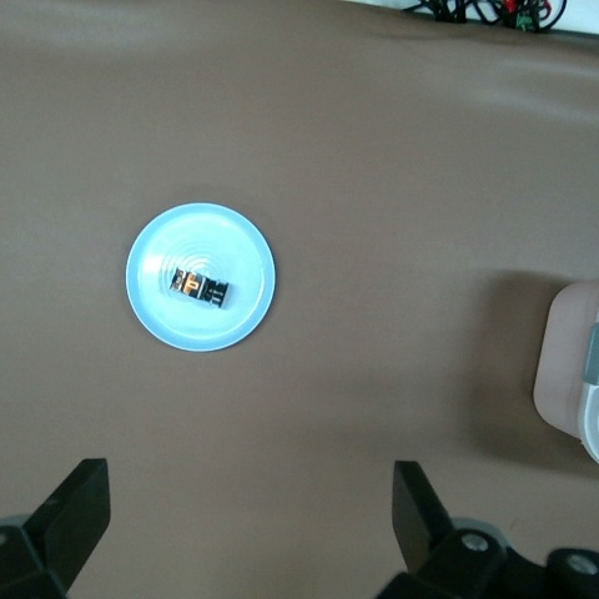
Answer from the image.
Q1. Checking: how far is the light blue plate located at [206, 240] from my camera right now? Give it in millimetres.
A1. 622mm

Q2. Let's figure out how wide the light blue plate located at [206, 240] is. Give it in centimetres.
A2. 18.7cm

